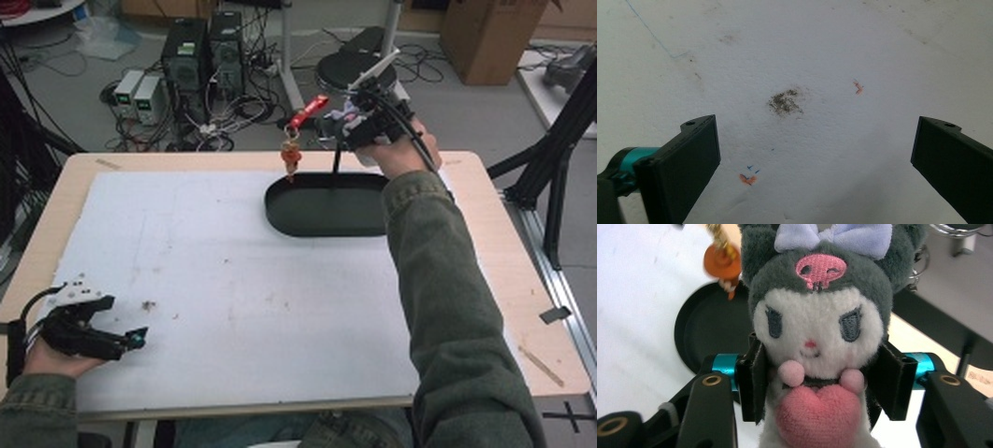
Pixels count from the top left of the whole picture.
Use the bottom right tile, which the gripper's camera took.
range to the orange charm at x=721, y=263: 0.19 metres
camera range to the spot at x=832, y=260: 0.07 metres
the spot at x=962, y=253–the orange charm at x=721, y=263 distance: 1.60 metres
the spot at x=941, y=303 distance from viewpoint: 1.15 metres
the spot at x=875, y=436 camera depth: 0.28 metres
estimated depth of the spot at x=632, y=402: 0.25 metres
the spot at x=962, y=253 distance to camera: 1.25 metres
